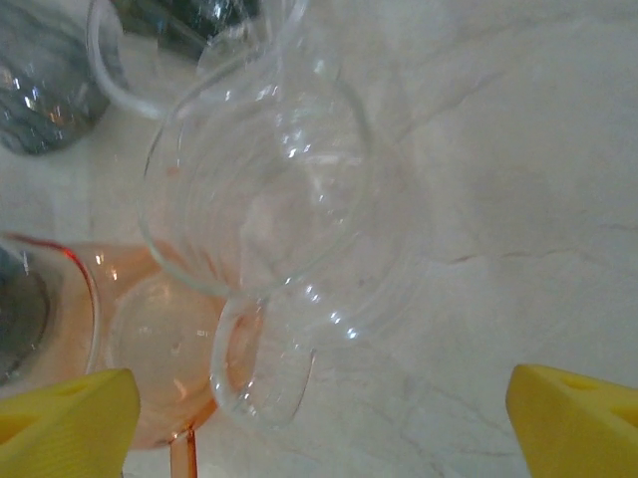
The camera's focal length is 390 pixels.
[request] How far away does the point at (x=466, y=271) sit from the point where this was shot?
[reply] The point at (x=466, y=271) sits about 18cm away.
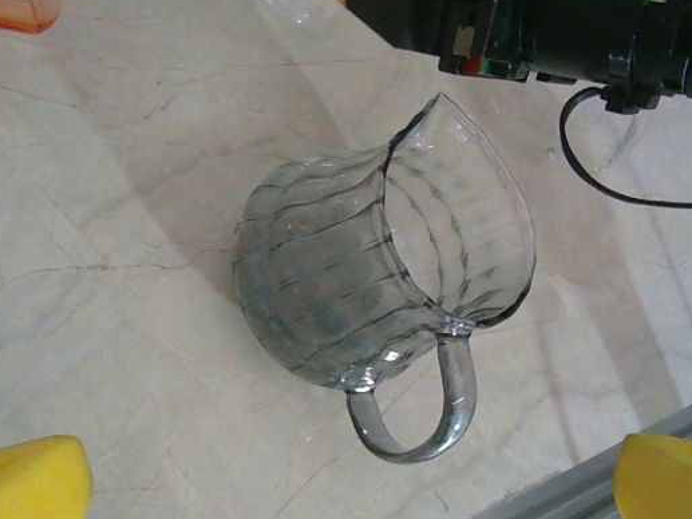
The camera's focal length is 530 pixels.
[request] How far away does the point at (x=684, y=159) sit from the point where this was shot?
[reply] The point at (x=684, y=159) sits about 54cm away.
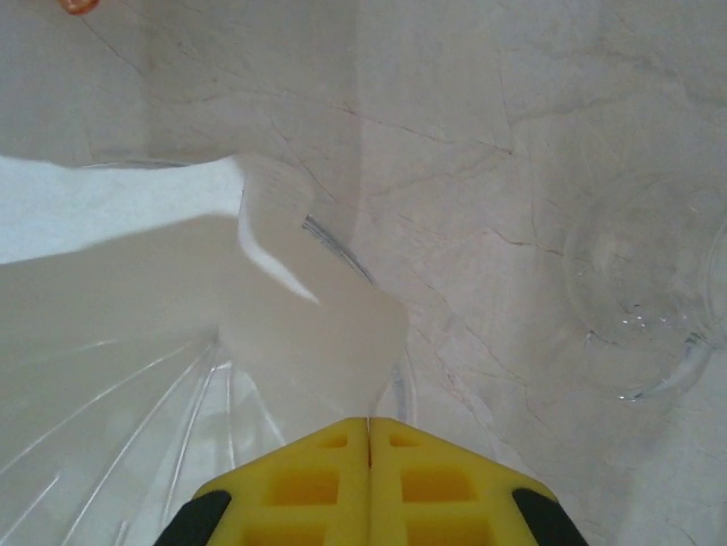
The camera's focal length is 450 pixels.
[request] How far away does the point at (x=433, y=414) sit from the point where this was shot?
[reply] The point at (x=433, y=414) sits about 28cm away.
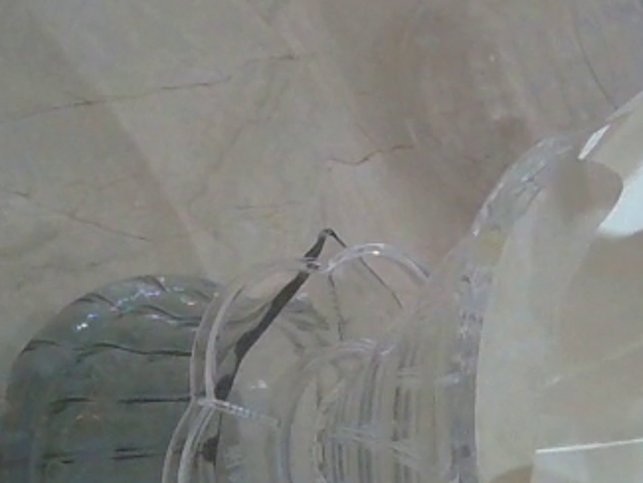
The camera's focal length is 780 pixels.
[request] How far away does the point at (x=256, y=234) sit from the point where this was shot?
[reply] The point at (x=256, y=234) sits about 29cm away.
